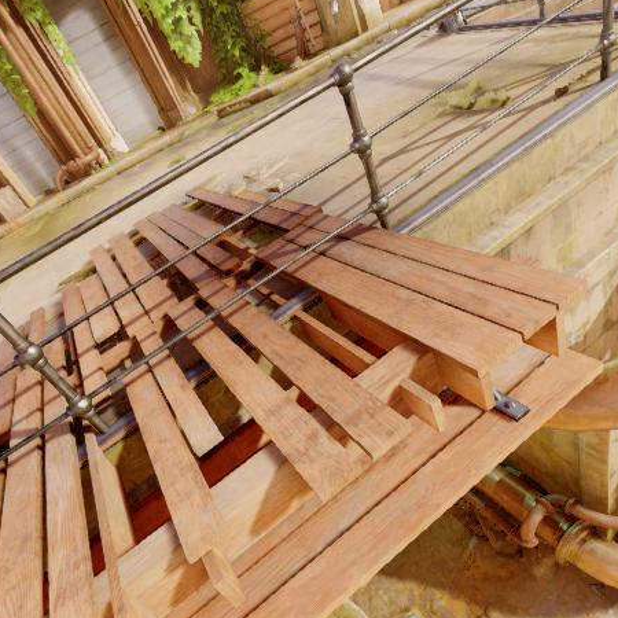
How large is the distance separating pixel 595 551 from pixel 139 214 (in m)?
7.48

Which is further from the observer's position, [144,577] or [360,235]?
[360,235]

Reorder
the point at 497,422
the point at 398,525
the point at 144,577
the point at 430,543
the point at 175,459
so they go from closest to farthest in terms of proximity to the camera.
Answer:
the point at 144,577 → the point at 175,459 → the point at 398,525 → the point at 497,422 → the point at 430,543

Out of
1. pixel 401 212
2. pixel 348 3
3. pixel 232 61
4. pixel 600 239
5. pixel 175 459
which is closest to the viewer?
pixel 175 459

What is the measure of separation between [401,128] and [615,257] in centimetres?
222

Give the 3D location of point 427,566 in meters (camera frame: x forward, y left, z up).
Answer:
(7.28, -1.97, -4.34)

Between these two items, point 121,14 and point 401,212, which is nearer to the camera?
point 401,212

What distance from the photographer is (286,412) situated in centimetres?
177

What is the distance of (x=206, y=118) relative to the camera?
1053 centimetres

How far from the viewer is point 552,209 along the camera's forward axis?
3.18 meters

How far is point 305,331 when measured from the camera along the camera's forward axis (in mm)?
2527

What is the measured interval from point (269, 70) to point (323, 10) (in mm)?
1791

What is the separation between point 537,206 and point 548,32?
130 inches

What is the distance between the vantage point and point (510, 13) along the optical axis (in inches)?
317

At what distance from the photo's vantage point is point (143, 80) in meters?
11.3

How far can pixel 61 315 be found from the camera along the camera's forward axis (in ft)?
13.3

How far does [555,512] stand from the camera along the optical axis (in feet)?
20.3

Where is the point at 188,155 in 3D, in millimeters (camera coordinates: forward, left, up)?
(8360, 2302, 2868)

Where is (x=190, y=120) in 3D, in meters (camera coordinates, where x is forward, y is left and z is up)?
(11.13, 3.01, 4.69)

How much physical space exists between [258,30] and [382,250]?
11052 mm

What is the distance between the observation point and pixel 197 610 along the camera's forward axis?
2034mm

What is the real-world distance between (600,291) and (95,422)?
4.00 meters
